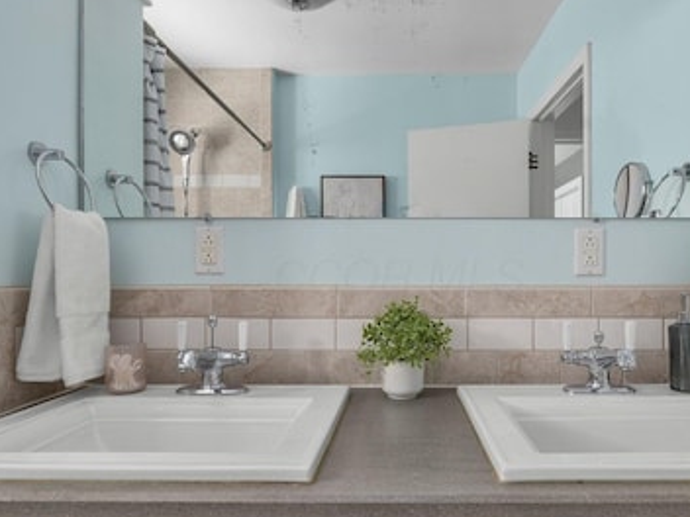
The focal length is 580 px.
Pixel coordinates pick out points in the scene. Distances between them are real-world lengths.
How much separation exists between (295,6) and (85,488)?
119 centimetres

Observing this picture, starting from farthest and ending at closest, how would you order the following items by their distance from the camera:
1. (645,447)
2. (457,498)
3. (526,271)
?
(526,271)
(645,447)
(457,498)

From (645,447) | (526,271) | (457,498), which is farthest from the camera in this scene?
(526,271)

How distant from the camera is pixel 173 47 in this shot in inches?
60.6

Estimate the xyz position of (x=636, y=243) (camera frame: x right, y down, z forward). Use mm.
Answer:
(732, -36, 1404)

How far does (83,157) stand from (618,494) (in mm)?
1427

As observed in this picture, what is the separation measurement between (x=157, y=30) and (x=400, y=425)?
1155 mm

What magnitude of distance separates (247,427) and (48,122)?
845mm

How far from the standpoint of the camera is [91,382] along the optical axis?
1.51 m

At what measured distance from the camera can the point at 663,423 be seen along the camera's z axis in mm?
1166

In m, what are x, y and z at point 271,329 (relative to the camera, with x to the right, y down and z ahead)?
(-0.18, 0.18, 1.47)

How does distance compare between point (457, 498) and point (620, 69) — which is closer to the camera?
point (457, 498)

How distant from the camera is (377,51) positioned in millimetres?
1498

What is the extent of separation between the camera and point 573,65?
1440 mm

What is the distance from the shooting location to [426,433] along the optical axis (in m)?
1.04

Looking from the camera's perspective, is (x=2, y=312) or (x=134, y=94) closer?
(x=2, y=312)

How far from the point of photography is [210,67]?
1.53m

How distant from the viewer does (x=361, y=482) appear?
2.63ft

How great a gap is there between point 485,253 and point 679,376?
53cm

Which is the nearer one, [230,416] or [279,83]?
[230,416]

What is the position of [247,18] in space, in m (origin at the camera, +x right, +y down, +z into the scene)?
(-0.24, -0.60, 1.52)

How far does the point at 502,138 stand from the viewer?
4.75 ft

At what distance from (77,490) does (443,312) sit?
2.88 ft
